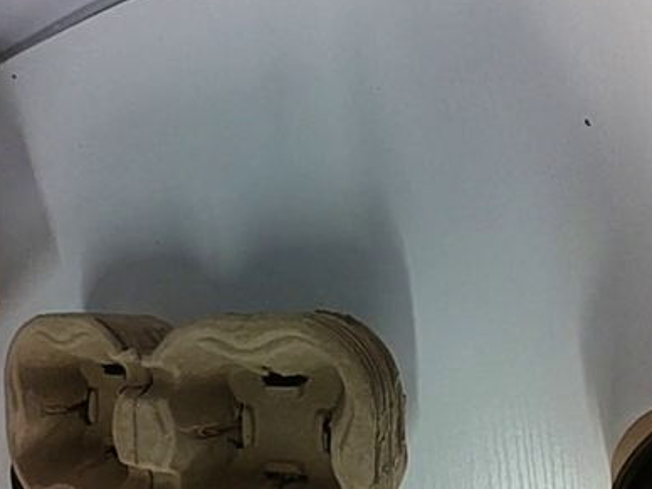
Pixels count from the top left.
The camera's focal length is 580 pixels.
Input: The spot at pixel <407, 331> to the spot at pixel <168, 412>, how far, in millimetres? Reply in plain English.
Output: The Euclidean distance from the spot at pixel <407, 331> to the spot at pixel <168, 412> measures 131mm.
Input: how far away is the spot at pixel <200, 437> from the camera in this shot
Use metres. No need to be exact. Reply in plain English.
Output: Seen from the camera, the spot at pixel <200, 437> lies at a depth of 0.25m.
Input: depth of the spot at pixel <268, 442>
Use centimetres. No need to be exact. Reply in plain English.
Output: From the viewpoint of this photo, the spot at pixel <268, 442> is 26cm away.
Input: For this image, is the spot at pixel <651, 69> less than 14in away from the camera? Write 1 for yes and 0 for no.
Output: 1
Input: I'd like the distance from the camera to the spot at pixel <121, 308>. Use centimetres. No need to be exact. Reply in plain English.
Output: The spot at pixel <121, 308> sits 36cm from the camera.
